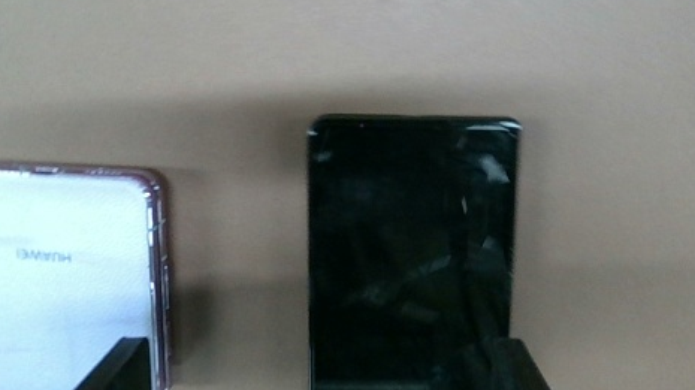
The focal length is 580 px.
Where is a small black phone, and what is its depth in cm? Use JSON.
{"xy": [408, 193], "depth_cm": 19.3}
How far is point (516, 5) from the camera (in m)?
0.19
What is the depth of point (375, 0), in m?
0.19
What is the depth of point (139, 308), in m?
0.20
